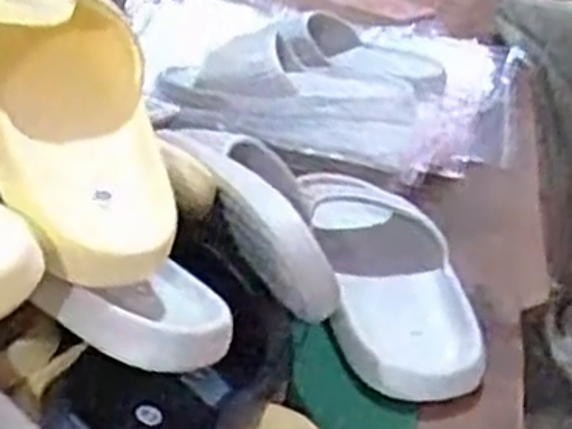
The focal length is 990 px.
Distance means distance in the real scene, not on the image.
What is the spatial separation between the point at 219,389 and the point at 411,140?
0.47m

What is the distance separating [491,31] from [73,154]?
0.93 meters

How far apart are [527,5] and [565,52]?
74mm

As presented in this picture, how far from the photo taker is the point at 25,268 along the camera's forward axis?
44.1 cm

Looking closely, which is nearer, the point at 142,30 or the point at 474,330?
the point at 474,330

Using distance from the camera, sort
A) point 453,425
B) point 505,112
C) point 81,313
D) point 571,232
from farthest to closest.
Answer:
point 571,232
point 505,112
point 453,425
point 81,313

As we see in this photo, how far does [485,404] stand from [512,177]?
402 mm

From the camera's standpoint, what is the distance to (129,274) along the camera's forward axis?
488mm

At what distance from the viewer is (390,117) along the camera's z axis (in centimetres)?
96.4

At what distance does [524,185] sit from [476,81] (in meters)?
0.17

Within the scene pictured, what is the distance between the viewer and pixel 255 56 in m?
1.02

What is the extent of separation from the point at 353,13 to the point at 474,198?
61.6 centimetres

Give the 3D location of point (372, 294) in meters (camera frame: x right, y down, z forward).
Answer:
(0.061, 0.056, 0.696)

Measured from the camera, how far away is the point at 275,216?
569 millimetres

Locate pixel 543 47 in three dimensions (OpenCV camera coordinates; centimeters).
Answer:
(31.8, -20.7, 121.0)

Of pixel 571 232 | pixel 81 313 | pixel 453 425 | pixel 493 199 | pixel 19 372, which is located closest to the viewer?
pixel 81 313

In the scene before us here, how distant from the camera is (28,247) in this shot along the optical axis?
0.45 metres

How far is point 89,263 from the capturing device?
47.7 centimetres

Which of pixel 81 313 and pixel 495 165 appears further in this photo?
pixel 495 165

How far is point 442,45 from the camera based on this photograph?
1118 millimetres

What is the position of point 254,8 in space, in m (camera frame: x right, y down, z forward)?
(-0.040, -0.258, 1.238)

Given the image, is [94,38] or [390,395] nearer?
[94,38]

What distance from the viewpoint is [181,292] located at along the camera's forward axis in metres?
0.53
